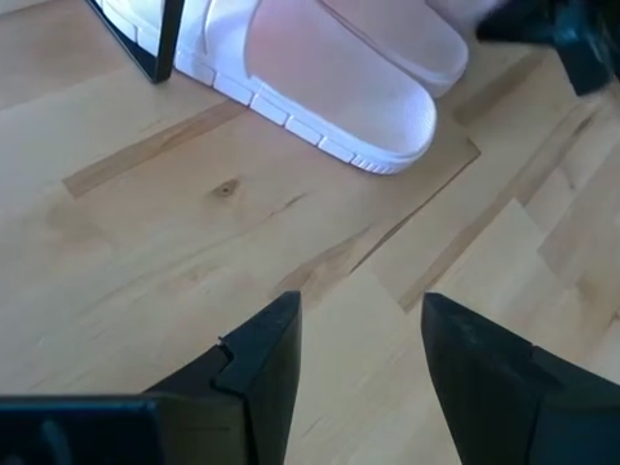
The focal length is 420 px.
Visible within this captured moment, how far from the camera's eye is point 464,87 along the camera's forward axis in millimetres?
358

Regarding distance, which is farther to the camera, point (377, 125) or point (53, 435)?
point (377, 125)

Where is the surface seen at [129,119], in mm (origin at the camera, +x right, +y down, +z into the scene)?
(-100, -63, 236)

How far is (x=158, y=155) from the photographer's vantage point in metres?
0.23

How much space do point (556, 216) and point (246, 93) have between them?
0.910 feet

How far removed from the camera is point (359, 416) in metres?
0.23

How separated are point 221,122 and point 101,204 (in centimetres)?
8.5

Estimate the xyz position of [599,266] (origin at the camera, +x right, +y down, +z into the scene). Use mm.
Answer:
(252, 30, 352)

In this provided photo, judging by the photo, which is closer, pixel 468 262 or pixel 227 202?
pixel 227 202

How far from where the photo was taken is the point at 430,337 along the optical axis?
0.10 metres

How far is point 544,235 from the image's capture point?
13.26 inches

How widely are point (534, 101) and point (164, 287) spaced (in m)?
0.37

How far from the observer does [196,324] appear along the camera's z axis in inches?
8.47

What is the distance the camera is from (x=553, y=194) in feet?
1.17

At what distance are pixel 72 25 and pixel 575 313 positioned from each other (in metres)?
0.40

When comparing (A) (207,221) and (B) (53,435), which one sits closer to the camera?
(B) (53,435)

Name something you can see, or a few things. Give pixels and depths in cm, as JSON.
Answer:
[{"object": "pink slides", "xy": [335, 78], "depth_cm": 26.8}]

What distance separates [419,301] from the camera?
0.886 ft
